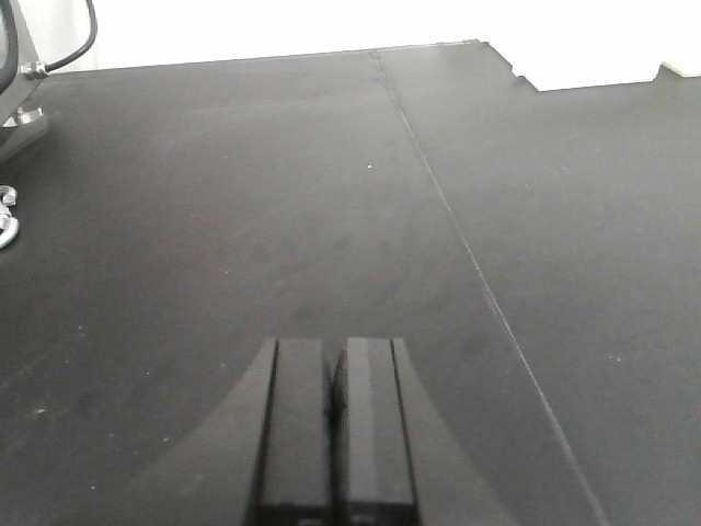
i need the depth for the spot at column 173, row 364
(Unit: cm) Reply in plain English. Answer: About 30.2cm from the camera.
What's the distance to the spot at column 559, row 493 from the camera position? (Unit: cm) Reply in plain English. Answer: About 23.0cm.
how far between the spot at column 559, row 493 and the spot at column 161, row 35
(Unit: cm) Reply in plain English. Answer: It's about 71.9cm.
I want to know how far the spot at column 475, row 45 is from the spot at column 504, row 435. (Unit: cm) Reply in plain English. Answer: About 62.6cm apart.
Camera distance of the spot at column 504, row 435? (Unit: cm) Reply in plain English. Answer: It's 25.4cm away.
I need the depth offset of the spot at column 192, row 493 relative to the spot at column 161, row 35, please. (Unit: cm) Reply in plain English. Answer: -67.0cm, approximately.
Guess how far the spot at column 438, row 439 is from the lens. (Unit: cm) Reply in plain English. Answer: It's roughly 8.3cm from the lens.
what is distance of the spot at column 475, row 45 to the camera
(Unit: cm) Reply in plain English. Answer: Maybe 75.4cm.
